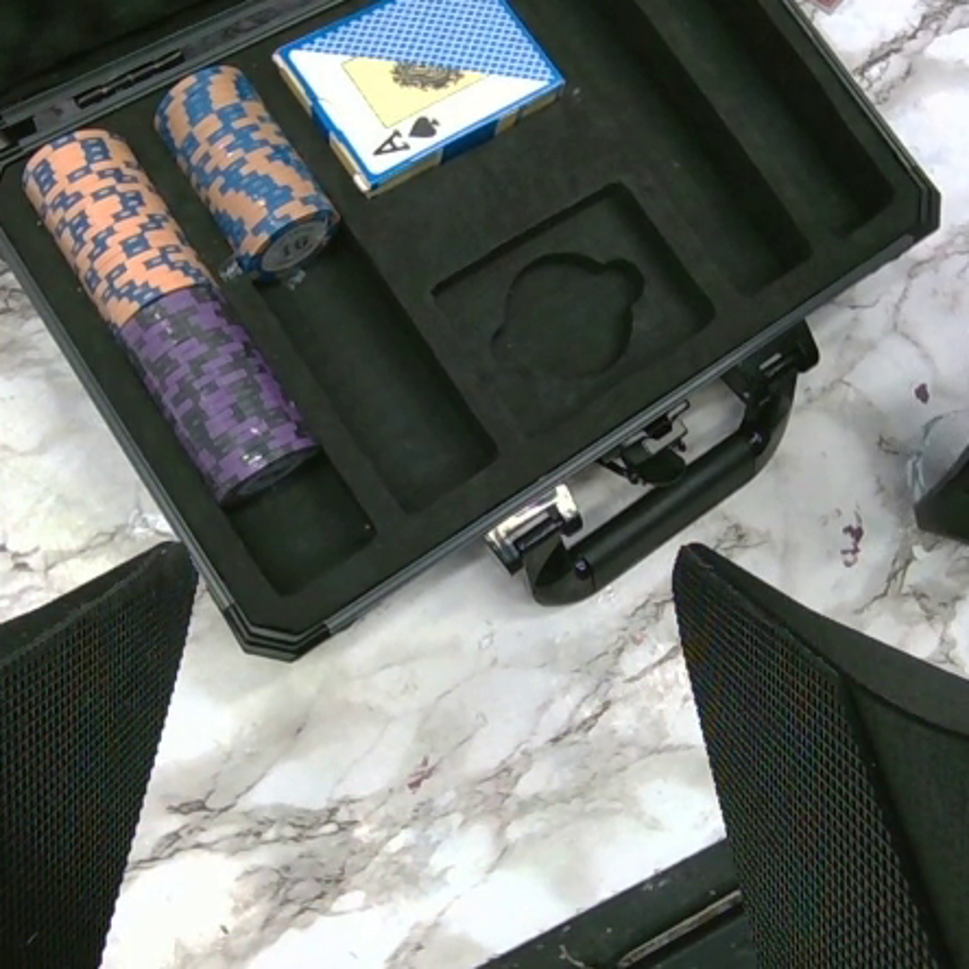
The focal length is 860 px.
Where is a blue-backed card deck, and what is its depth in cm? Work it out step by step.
Pixel: (435, 68)
Endpoints: (383, 0), (462, 151)
Size in pixels = sqrt((462 - 383)^2 + (151 - 0)^2) = 170 px
Physical size ≈ 6.8 cm
Depth = focal length * physical size / size in pixels = 860 * 6.8 / 170 = 34.4 cm
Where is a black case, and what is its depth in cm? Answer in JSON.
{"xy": [503, 324], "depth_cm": 33.3}
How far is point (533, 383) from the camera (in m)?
0.33
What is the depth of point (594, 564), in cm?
33.9
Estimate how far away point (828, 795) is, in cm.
8.7
